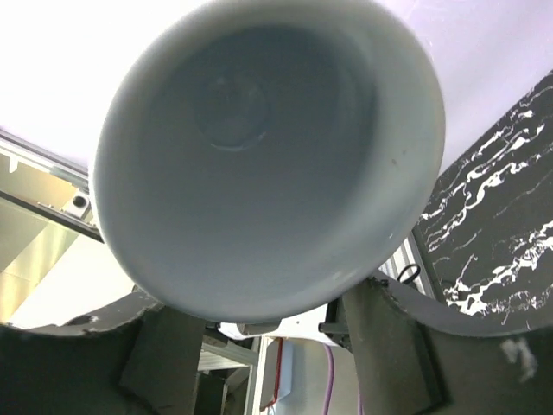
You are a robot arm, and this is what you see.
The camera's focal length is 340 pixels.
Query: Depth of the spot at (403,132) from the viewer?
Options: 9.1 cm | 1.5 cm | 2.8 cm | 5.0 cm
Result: 9.1 cm
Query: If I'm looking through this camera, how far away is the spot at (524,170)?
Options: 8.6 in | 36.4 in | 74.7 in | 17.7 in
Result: 17.7 in
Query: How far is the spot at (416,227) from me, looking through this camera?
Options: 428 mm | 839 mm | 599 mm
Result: 599 mm
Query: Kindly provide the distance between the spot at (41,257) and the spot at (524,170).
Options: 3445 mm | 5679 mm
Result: 3445 mm
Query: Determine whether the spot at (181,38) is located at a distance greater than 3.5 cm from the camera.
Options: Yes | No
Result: Yes
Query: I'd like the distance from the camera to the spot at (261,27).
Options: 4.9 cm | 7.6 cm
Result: 7.6 cm
